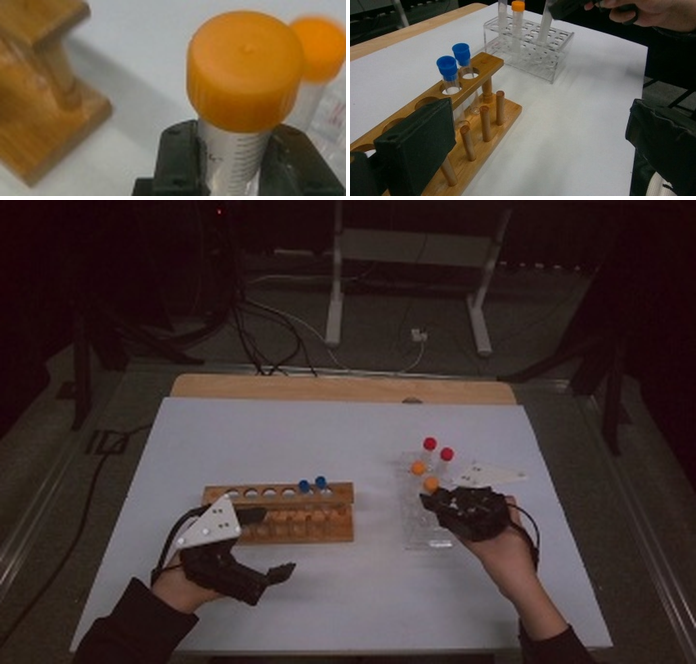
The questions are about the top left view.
Query: The orange-capped tube at (242, 111) is how far from pixel (227, 195) (centimeters)? Number only.
Result: 4.2
Query: Work out how much farther pixel (227, 195) lies from the camera than the orange-capped tube at (242, 111) does. [centimeters] Number only.
Result: 3.6
Query: In terms of depth, which comes first from the camera: pixel (65, 59) or pixel (273, 166)?
Result: pixel (273, 166)
Query: Of the two, pixel (306, 8) and pixel (15, 170), which is closest to the camera?
Result: pixel (15, 170)
